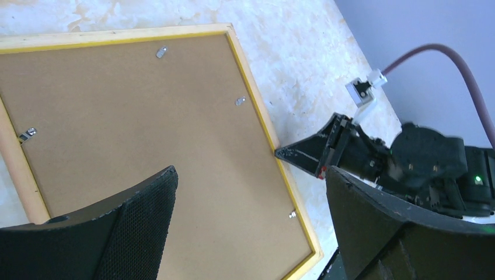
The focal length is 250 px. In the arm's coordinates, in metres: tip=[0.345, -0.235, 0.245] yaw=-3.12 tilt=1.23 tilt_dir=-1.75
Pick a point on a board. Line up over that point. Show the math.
Board: pixel (133, 113)
Going straight down, the gripper lands at: (166, 197)
Gap right in the picture ~ -0.056 m
Gap up in the picture ~ 0.107 m
Picture right, in the arm's axes = (cos(yaw), sin(yaw)) = (cos(-3.12), sin(-3.12)) = (-1.000, -0.022)
Picture up, in the arm's axes = (-sin(yaw), cos(yaw)) = (0.022, -1.000)
Move = gap right * picture right + gap up * picture up = -0.056 * (-1.000, -0.022) + 0.107 * (0.022, -1.000) = (0.058, -0.106) m
Target = tip + move = (0.345, -0.235) + (0.058, -0.106) = (0.403, -0.341) m
Length of the move = sqrt(0.058**2 + (-0.106)**2) = 0.121 m
Lined up before moving (within 0.02 m)? 0.121 >= 0.02, so no
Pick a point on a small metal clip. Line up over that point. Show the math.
Small metal clip: pixel (28, 134)
Going straight down, the gripper lands at: (166, 197)
Gap right in the picture ~ -0.156 m
Gap up in the picture ~ 0.059 m
Picture right, in the arm's axes = (cos(yaw), sin(yaw)) = (cos(-3.12), sin(-3.12)) = (-1.000, -0.022)
Picture up, in the arm's axes = (-sin(yaw), cos(yaw)) = (0.022, -1.000)
Move = gap right * picture right + gap up * picture up = -0.156 * (-1.000, -0.022) + 0.059 * (0.022, -1.000) = (0.157, -0.056) m
Target = tip + move = (0.345, -0.235) + (0.157, -0.056) = (0.502, -0.291) m
Length of the move = sqrt(0.157**2 + (-0.056)**2) = 0.167 m
Lined up before moving (within 0.02 m)? 0.167 >= 0.02, so no
